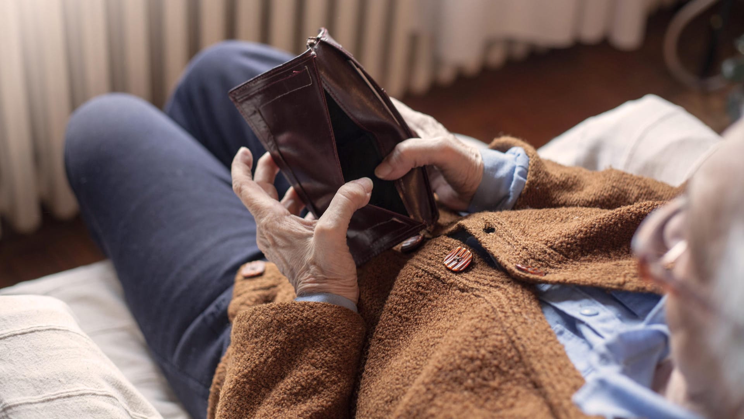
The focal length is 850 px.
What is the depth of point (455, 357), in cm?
62.4
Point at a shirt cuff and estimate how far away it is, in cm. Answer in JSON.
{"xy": [501, 180], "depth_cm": 77.3}
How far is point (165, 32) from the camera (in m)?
1.214
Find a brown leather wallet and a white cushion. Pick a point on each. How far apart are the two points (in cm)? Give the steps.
Brown leather wallet: pixel (337, 141), depth ≈ 71.5 cm
White cushion: pixel (638, 140), depth ≈ 88.2 cm
Gap across the image ≈ 30.4 cm
Depth gap = 88.2 - 71.5 = 16.7 cm
Straight-line distance = sqrt(gap across the image^2 + depth gap^2) = sqrt(30.4^2 + 16.7^2) = 34.7 cm
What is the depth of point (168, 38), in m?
1.213
